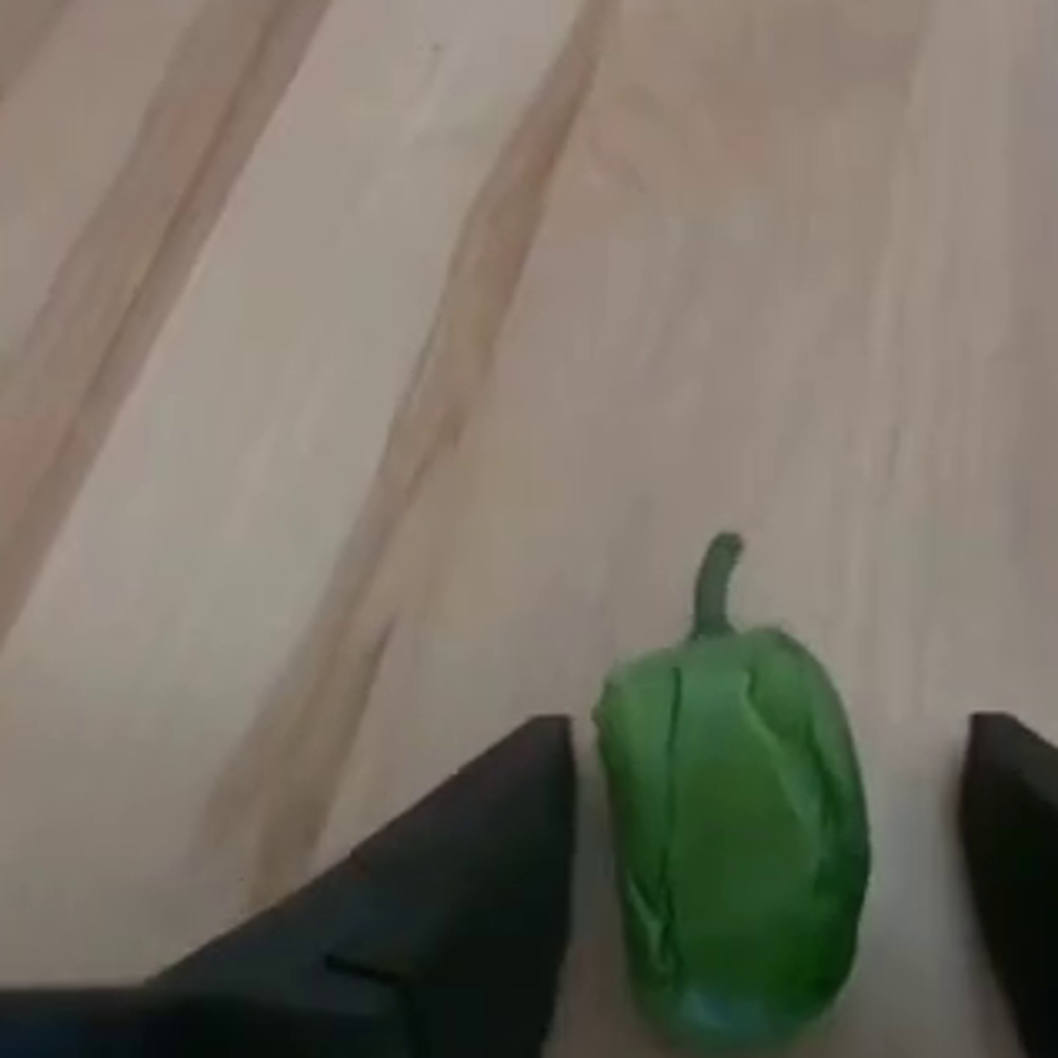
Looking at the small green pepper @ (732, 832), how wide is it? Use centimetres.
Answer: around 2.2 cm
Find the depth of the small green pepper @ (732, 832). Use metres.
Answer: around 0.093 m
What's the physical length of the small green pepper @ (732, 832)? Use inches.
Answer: around 2.0 in
